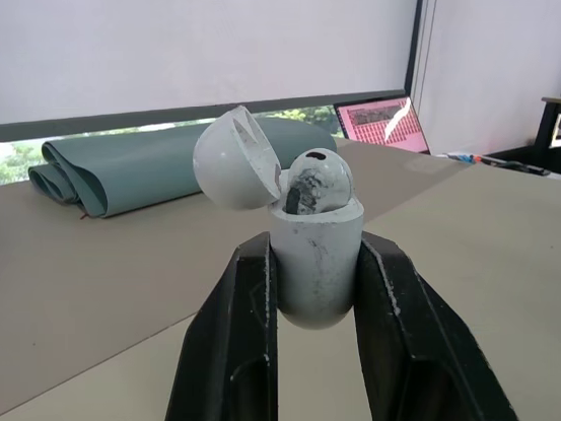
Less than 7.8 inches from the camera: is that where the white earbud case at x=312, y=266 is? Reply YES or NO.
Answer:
YES.
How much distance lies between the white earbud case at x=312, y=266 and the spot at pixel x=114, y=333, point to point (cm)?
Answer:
Approx. 19.7 centimeters.
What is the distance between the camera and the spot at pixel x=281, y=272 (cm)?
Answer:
Approx. 8.3 centimeters.
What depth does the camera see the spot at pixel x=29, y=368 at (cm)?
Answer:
Approx. 20.4 centimeters.
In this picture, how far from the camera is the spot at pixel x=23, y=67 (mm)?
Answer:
Approx. 634 millimeters.
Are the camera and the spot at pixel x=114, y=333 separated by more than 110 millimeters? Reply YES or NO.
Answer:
YES.
